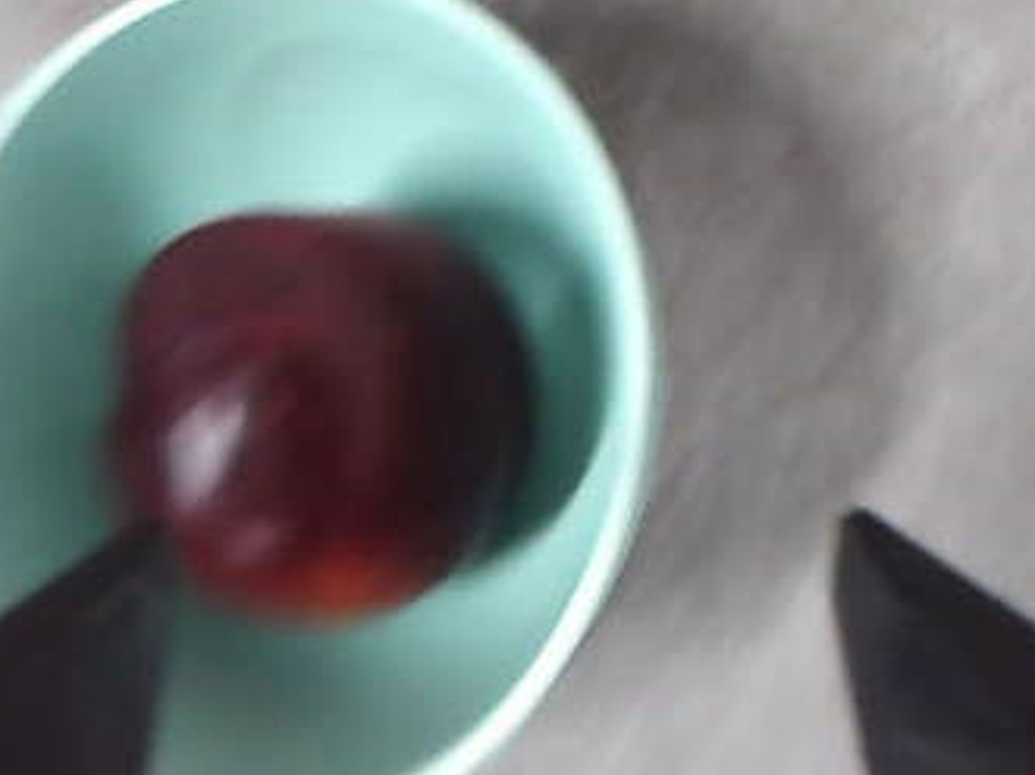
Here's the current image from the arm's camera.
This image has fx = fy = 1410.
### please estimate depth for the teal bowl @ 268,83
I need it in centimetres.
Roughly 21.8 centimetres from the viewpoint.

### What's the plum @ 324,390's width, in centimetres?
About 6.1 centimetres across.

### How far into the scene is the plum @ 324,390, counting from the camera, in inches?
7.5 inches or so.

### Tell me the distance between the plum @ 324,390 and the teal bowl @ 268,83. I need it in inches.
~2.1 inches

